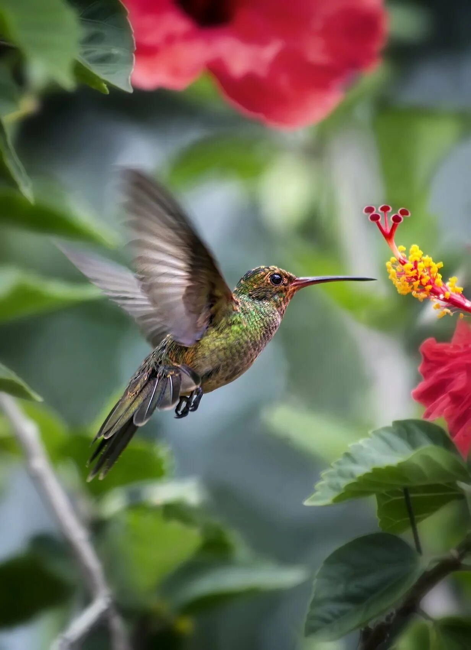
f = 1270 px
The real width of the hovering hummingbird at (181, 313) is roughly 8.7 cm.
The photo places the hovering hummingbird at (181, 313) at a depth of 39.7 cm.
The distance separating the blurred leaf at (394, 465) and the hovering hummingbird at (181, 313) is roughly 9.0 cm.
